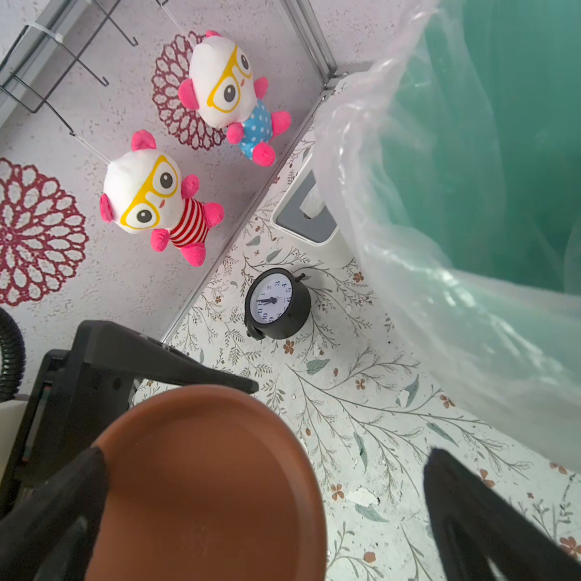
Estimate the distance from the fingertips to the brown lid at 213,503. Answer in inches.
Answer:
Approx. 0.8 in.
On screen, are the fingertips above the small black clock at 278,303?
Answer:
No.
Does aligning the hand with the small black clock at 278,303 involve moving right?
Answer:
Yes.
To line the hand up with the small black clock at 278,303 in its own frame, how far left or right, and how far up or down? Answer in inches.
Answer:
Right: 0.5 in; down: 5.1 in.
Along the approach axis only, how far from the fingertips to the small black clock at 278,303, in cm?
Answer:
Approx. 31.9 cm.
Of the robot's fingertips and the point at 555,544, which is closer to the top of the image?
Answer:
The robot's fingertips.
